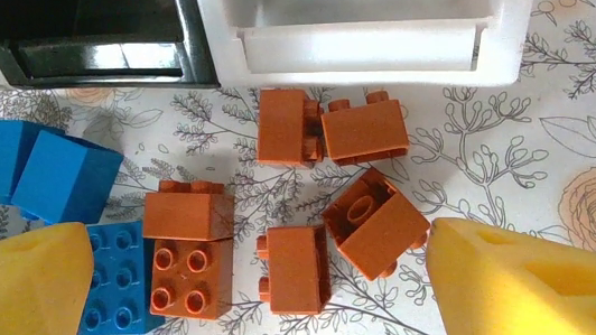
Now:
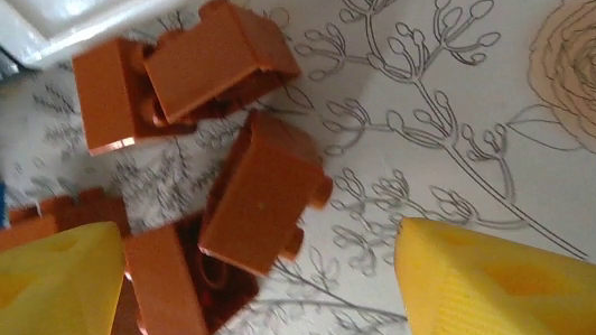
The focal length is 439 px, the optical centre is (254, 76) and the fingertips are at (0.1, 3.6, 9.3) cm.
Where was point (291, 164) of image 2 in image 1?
[414, 215]
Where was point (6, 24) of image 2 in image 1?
[229, 53]
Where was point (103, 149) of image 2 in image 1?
[269, 162]
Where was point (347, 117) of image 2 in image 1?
[432, 194]
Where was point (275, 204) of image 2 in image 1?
[394, 237]
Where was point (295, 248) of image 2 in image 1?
[390, 270]
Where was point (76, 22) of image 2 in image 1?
[277, 71]
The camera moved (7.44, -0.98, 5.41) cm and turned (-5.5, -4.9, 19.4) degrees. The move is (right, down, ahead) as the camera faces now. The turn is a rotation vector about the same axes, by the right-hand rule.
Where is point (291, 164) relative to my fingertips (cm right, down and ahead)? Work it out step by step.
In image 1: (414, 215)
Lens distortion: small
With the camera's turn undone = (414, 215) rotated by (5.5, 4.9, -19.4) degrees = (485, 107)
Shift in x = 485 − 291 = 194 px
Pixels from centre = 485 − 254 = 231 px
Depth = (focal length × move right − pixels from centre × move ahead) / shift = (439 × 7.44 − 231 × 5.41) / 194 = (3266.16 − 1249.71) / 194 = 2016.45 / 194 = 10.4 cm
Right of the camera = (x − centre x) × depth / focal length = (291 − 254) × 10.4 / 439 = 0.9 cm
Down from the camera = (y − centre y) × depth / focal length = (164 − 76) × 10.4 / 439 = 2.1 cm
From the fingertips = (right, down, depth) − fingertips = (0.9, 2.1, 10.4) − (0.1, 3.6, 9.3) = (0.8, -1.5, 1.1) cm
Would closing now pinch that exact spot? no
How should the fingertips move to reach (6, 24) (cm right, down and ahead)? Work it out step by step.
In image 1: (229, 53)
Lens distortion: small
With the camera's turn undone = (229, 53) rotated by (5.5, 4.9, -19.4) degrees = (252, 15)
Shift in x = 252 − 6 = 246 px
Pixels from centre = 252 − 254 = -2 px
Depth = (focal length × move right − pixels from centre × move ahead) / shift = (439 × 7.44 − (-2) × 5.41) / 246 = (3266.16 − (-10.82)) / 246 = 3276.98 / 246 = 13.3 cm
Right of the camera = (x − centre x) × depth / focal length = (6 − 254) × 13.3 / 439 = -7.5 cm
Down from the camera = (y − centre y) × depth / focal length = (24 − 76) × 13.3 / 439 = -1.6 cm
From the fingertips = (right, down, depth) − fingertips = (-7.5, -1.6, 13.3) − (0.1, 3.6, 9.3) = (-7.6, -5.2, 4.0) cm
Would closing now pinch that exact spot? no
